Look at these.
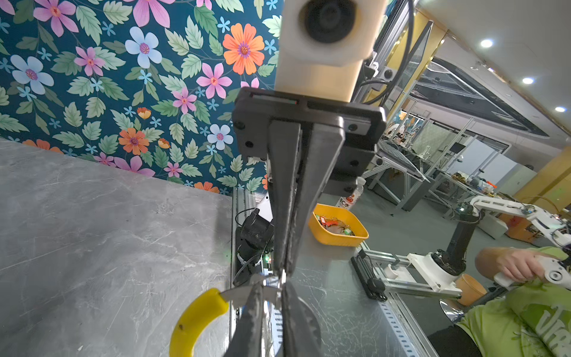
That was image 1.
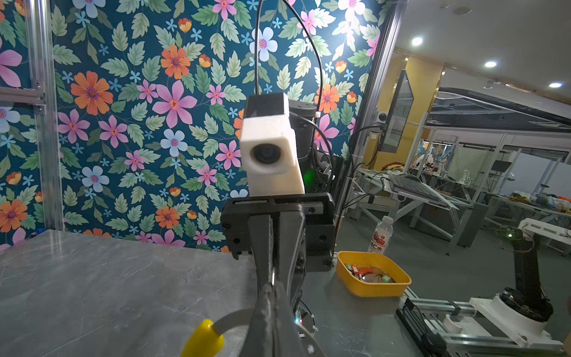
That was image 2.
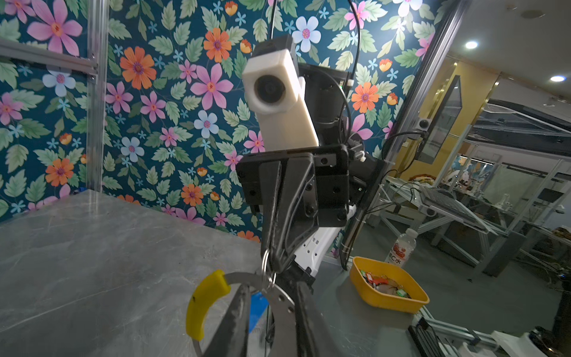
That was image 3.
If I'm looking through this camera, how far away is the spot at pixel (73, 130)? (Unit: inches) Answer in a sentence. The spot at pixel (73, 130) is at a depth of 25.8 inches.
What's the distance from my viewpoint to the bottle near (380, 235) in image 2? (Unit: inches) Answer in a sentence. The bottle near (380, 235) in image 2 appears at a camera distance of 33.5 inches.
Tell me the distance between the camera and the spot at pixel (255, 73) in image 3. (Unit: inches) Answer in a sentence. Relative to the camera, the spot at pixel (255, 73) in image 3 sits at a depth of 5.3 inches.
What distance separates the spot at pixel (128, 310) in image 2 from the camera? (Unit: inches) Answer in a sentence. Along the camera's viewing axis, the spot at pixel (128, 310) in image 2 is 18.6 inches out.
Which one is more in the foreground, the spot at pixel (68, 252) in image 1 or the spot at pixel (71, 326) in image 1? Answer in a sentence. The spot at pixel (68, 252) in image 1 and the spot at pixel (71, 326) in image 1 differ in depth, and the closer of them is the spot at pixel (71, 326) in image 1.
